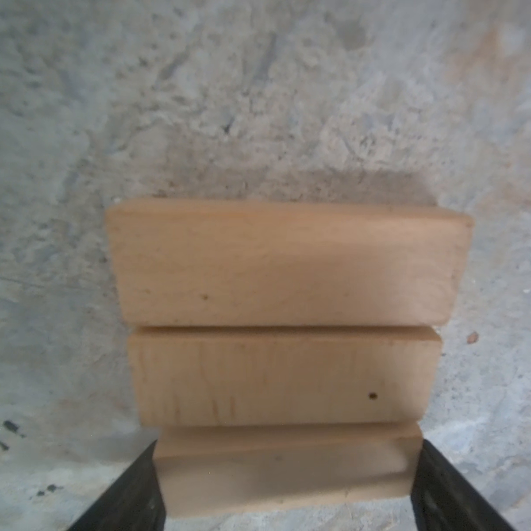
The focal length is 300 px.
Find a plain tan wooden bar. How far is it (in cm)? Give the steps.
Position in the image: (284, 474)
Edges: (156, 474), (417, 462)
Size in the image = sqrt((417 - 156)^2 + (474 - 462)^2) = 261 px
Real size: about 7.3 cm
Distance from the camera = focal length * real size / size in the image = 300 * 7.3 / 261 = 8.4 cm
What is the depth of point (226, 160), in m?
0.068
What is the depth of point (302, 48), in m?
0.061
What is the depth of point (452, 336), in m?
0.089
